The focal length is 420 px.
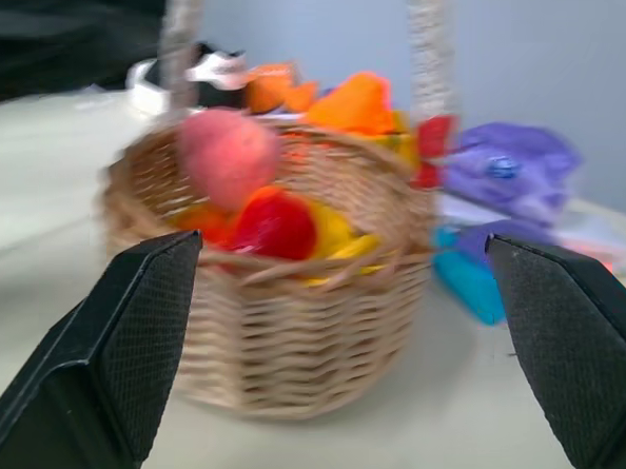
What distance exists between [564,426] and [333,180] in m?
0.282

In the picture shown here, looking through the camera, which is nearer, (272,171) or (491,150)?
(272,171)

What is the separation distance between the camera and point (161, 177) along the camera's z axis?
0.286 metres

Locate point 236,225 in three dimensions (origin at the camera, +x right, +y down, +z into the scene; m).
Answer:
(-0.047, -0.006, 0.256)

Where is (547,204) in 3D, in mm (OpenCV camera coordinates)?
(242, -31, 431)

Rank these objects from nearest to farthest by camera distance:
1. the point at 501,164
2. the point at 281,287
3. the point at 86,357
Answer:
1. the point at 86,357
2. the point at 281,287
3. the point at 501,164

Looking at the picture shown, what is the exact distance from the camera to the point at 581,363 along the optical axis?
6.9cm

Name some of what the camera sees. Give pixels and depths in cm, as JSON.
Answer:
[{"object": "peach", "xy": [229, 156], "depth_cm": 28.4}]

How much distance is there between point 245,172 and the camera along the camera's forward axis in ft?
0.943

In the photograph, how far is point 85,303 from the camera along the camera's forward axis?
0.064 metres

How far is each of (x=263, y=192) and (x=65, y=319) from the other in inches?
8.11

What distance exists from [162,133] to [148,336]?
24.2 cm

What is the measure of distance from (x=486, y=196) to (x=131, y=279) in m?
0.417

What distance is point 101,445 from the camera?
2.38 inches

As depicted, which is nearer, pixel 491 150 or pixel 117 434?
pixel 117 434

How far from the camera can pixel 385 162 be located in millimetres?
299

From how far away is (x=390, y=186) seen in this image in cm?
29.9

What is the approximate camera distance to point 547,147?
1.390ft
